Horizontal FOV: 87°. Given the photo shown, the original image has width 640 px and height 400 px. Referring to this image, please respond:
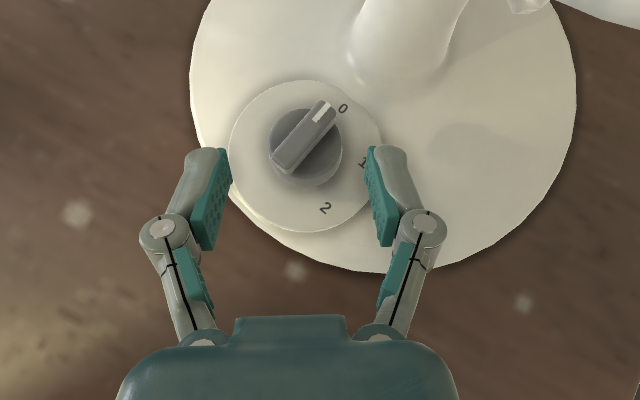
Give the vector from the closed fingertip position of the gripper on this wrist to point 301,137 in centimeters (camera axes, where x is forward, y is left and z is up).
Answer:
(0.6, -0.1, 1.5)

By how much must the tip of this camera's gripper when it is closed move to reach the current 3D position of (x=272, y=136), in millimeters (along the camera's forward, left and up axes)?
(18, 11, 17)

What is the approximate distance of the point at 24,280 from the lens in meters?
0.178

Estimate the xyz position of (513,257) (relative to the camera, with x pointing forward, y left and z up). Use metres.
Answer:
(0.184, -0.105, -0.031)

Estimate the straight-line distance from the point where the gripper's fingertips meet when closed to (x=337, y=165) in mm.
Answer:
29

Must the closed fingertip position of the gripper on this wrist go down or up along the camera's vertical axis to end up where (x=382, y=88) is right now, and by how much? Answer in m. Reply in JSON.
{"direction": "up", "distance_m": 0.041}

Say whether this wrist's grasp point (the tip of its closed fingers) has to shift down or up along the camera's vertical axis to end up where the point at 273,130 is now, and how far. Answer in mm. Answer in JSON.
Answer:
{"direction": "up", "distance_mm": 20}

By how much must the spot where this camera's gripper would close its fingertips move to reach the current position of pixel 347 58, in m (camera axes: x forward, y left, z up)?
(0.035, -0.020, 0.056)

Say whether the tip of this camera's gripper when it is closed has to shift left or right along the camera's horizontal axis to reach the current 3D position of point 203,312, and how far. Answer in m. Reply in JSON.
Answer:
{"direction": "left", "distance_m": 0.019}

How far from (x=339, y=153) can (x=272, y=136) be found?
0.091 ft

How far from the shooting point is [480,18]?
0.169m

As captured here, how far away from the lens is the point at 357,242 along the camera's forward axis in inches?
6.52

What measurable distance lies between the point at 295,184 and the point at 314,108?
1.32 inches

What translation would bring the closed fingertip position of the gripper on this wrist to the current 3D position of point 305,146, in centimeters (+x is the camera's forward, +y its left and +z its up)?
(0.6, -0.2, 1.1)

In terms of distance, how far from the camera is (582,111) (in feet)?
0.645

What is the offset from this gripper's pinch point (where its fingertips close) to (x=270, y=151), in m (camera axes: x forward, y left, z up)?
(0.017, 0.012, 0.011)

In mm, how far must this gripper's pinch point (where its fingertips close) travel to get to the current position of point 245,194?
39

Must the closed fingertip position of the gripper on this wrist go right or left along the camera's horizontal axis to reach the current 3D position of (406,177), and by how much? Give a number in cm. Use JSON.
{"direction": "right", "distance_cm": 3.5}

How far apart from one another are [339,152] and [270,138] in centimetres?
2.8

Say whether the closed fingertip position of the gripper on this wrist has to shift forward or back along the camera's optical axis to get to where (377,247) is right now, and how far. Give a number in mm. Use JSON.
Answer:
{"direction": "forward", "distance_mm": 46}
